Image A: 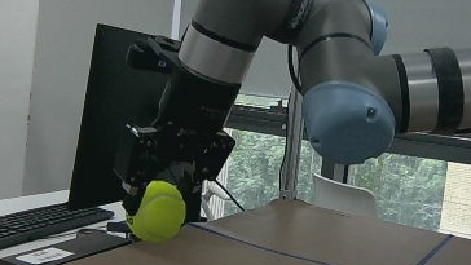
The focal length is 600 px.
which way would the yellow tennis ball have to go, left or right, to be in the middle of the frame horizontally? right
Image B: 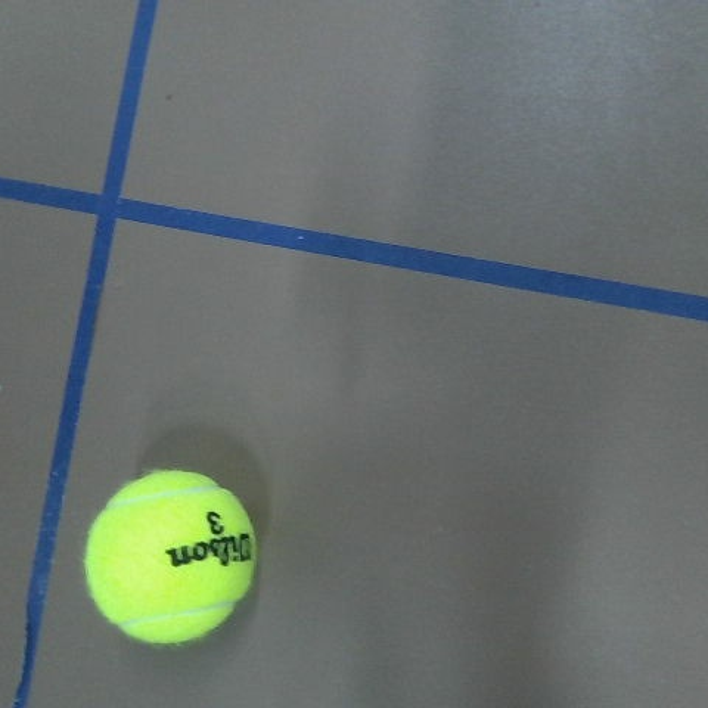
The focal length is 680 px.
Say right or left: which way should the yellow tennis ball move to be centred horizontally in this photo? right
